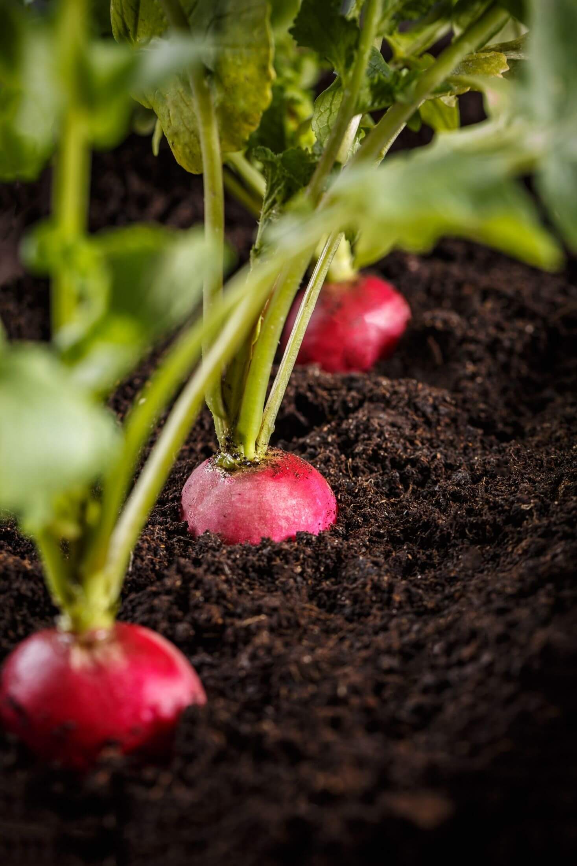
From the viewpoint of this photo, the spot at pixel (98, 96) is 0.175 m away.
The broad green leaf near (443, 205) is at a depth of 0.168 m.
The depth gap between the spot at pixel (112, 698) and the farther spot at pixel (269, 500) is 0.057 m.
The depth of the green stem near (211, 223) is 0.242 m.
The distance from the camera to the spot at pixel (71, 23) is 0.173 m.
In this image, the depth of the red radish near (258, 499) is roughly 0.246 m.
